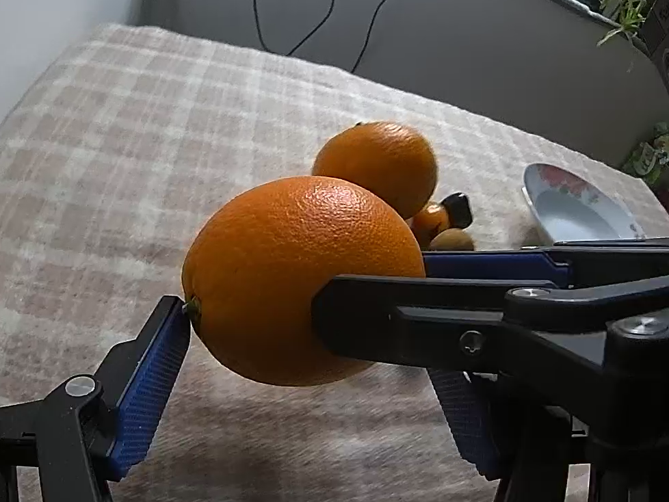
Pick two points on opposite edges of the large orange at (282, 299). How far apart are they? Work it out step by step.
Physical size: about 6.1 cm
Endpoints: (238, 373), (354, 184)
Apparent size = sqrt((354 - 238)^2 + (373 - 184)^2) = 222 px
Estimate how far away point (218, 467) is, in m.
0.13
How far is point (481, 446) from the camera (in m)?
0.06
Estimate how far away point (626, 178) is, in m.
0.52
